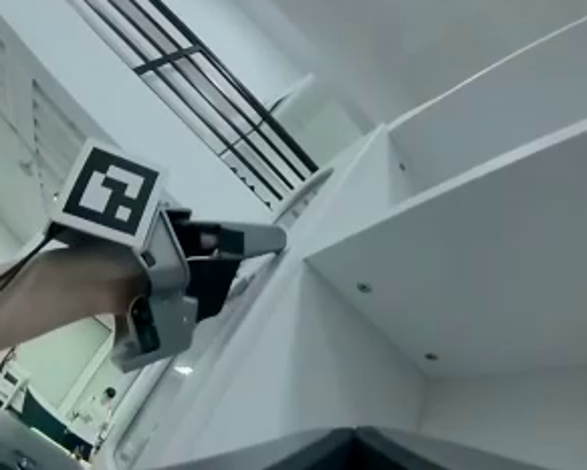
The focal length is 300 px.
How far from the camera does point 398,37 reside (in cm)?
371.4

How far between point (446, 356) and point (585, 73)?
1.385ft

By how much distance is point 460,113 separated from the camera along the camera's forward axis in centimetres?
41.1

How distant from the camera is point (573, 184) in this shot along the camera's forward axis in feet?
0.44

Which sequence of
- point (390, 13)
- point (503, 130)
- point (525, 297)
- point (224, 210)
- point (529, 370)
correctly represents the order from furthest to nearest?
point (390, 13) > point (224, 210) > point (503, 130) > point (529, 370) > point (525, 297)

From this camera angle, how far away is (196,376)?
0.23 metres

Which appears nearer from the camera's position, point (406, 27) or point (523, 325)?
point (523, 325)

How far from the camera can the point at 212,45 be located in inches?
117.15

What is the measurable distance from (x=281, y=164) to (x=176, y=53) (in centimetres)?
128.4

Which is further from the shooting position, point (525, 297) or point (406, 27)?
point (406, 27)

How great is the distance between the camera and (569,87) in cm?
29.9

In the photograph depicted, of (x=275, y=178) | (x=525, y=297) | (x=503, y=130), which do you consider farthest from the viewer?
(x=275, y=178)

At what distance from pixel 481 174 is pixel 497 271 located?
0.270ft

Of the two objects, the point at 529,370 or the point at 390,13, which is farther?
the point at 390,13

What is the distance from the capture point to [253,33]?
344.0cm

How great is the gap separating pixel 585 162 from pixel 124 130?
6.881ft

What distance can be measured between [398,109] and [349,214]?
455.7 cm

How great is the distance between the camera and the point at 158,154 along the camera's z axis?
1821mm

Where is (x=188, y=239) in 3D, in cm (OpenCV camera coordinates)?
(-8.8, 0.2, 25.5)

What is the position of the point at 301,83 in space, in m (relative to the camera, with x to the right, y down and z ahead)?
(0.057, -1.893, 3.706)

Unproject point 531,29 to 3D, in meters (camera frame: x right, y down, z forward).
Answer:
(2.996, -2.930, 2.989)

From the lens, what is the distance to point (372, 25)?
3.57 meters

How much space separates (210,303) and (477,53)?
16.284 ft
